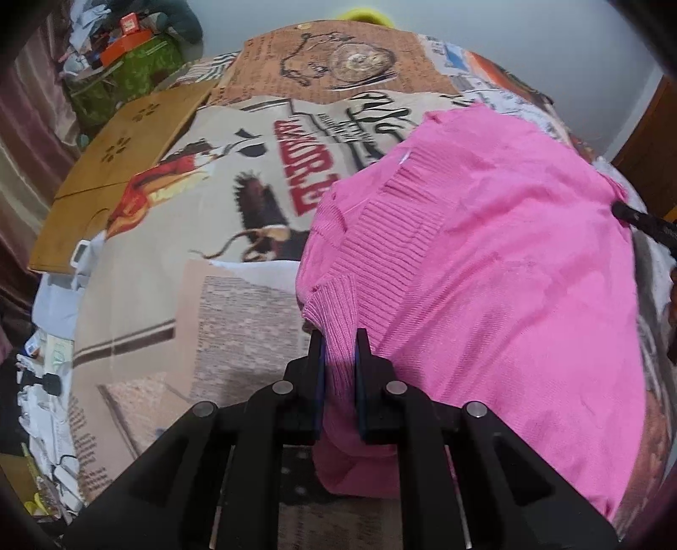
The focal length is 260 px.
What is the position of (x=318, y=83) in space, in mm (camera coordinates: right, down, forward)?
(-36, -326, 361)

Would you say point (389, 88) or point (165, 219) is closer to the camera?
point (165, 219)

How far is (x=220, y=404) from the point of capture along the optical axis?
0.114 m

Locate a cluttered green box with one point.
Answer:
(127, 72)

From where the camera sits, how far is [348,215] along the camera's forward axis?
0.144 meters

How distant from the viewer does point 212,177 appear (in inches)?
7.26

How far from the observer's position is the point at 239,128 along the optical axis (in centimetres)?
29.0

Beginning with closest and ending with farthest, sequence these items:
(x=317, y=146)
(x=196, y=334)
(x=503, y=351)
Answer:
1. (x=503, y=351)
2. (x=196, y=334)
3. (x=317, y=146)

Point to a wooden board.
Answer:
[123,169]

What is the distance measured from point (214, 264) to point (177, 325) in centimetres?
4.8

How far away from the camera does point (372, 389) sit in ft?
0.257

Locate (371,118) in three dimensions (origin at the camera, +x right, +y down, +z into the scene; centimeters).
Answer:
(3.7, -18.2, 26.6)

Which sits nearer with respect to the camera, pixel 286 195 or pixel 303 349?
pixel 303 349

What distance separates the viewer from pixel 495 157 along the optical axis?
6.79 inches

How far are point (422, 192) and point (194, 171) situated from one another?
0.607ft

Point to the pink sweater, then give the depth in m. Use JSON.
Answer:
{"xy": [487, 275], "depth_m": 0.131}

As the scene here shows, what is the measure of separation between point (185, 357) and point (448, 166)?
21.8 cm

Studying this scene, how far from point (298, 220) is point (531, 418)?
0.603ft

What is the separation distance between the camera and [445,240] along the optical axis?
0.139m

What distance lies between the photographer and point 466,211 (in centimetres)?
14.7
